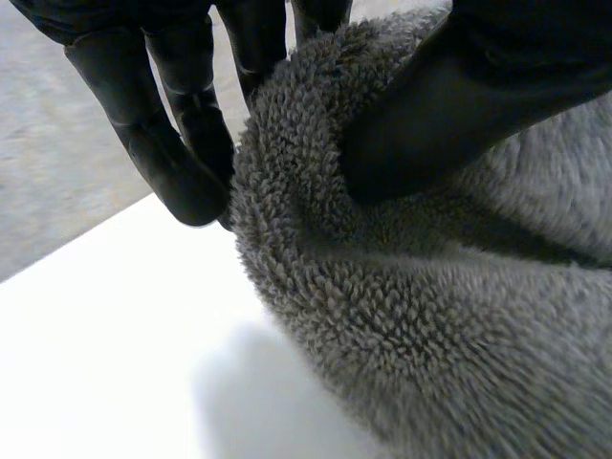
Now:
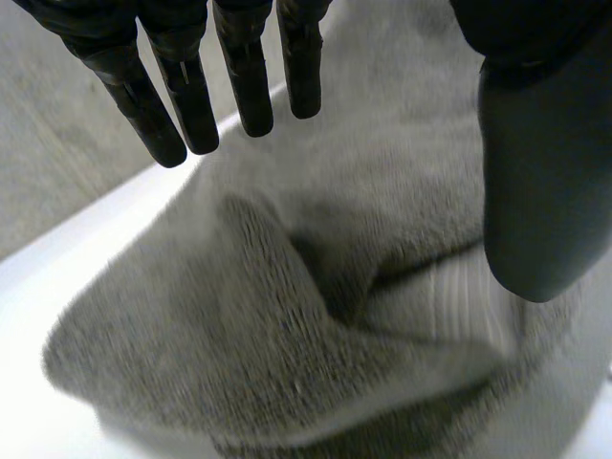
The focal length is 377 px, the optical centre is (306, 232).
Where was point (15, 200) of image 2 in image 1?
[105, 165]
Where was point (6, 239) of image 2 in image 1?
[91, 208]
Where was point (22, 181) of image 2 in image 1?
[114, 144]
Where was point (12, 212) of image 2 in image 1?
[100, 179]
